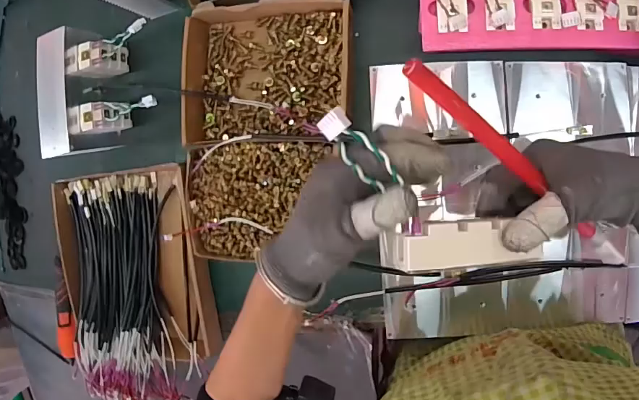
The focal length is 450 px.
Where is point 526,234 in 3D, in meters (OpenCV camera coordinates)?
(0.122, 0.021, 0.243)

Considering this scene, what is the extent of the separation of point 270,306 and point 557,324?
358mm

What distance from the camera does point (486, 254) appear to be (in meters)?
0.254

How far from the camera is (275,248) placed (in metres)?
0.301

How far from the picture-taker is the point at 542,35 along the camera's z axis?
428mm

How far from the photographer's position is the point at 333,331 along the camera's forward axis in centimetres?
60.2

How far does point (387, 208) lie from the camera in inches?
9.82

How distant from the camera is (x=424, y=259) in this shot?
9.85 inches

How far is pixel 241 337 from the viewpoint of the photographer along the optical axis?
1.025ft

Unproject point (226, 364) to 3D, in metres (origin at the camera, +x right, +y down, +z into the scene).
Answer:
(-0.075, 0.122, 0.318)

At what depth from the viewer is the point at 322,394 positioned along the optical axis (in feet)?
1.136

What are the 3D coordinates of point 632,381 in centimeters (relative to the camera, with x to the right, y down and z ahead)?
(20.5, 13.0, 23.0)

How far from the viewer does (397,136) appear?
28.9 cm
